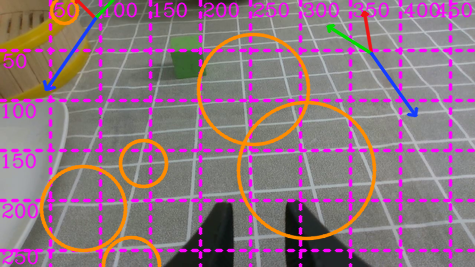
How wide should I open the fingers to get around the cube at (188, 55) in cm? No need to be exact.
3 cm
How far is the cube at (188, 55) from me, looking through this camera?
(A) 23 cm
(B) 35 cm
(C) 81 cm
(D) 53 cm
B
